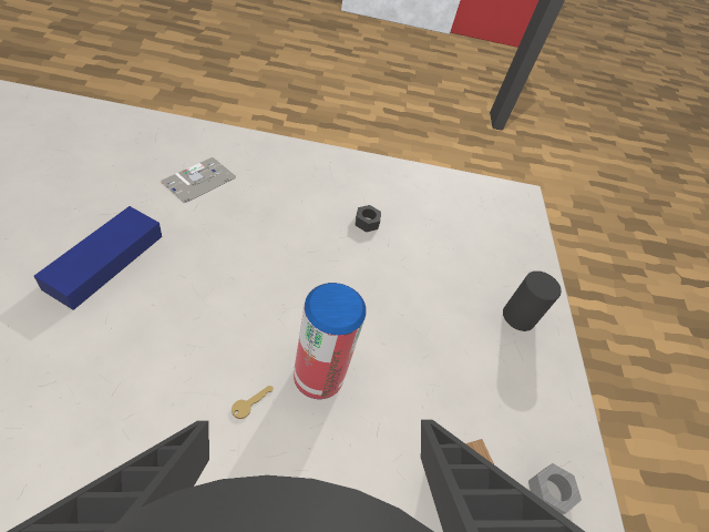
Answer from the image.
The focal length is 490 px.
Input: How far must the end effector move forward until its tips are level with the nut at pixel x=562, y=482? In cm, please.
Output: 31 centimeters
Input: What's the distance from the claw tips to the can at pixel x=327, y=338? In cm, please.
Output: 26 centimeters
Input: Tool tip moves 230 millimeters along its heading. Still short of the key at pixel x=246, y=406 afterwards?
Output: Yep
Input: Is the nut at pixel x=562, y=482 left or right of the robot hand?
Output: Right
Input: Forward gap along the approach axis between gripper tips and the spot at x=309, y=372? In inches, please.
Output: 12 inches
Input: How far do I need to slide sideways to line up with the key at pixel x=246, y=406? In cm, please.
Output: 9 centimeters left
